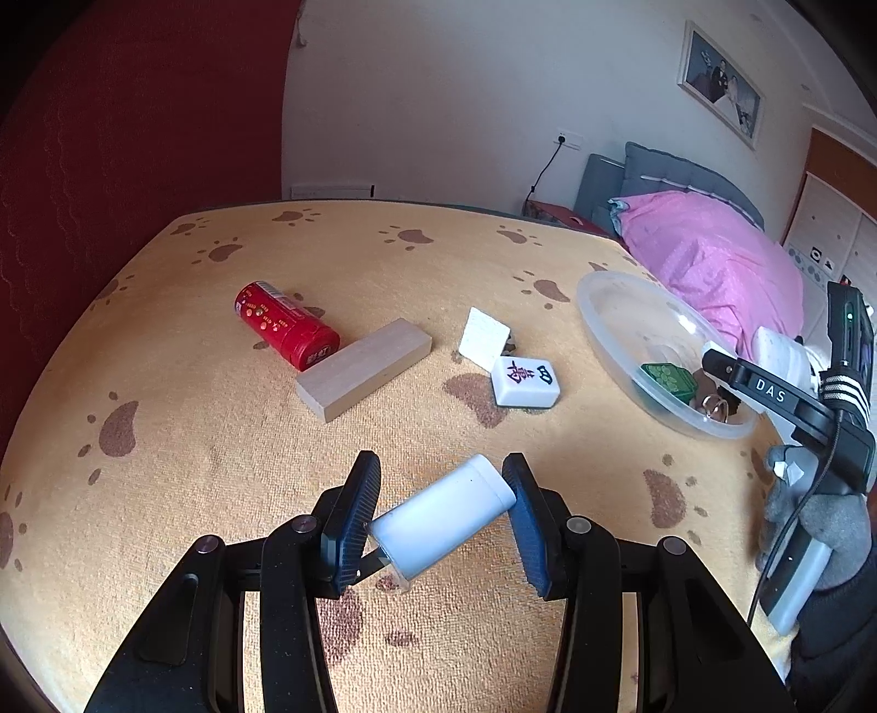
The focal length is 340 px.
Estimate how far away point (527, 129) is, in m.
1.299
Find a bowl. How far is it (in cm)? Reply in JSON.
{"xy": [602, 284], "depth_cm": 30.1}
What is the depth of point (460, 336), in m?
0.251
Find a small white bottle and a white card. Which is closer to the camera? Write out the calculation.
Small white bottle: pixel (444, 515), depth ≈ 9.1 cm
White card: pixel (482, 336), depth ≈ 21.4 cm
Depths: 9.1 < 21.4
Closer: small white bottle
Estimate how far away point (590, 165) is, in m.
1.429
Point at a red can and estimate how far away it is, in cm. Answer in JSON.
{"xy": [286, 327], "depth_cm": 18.9}
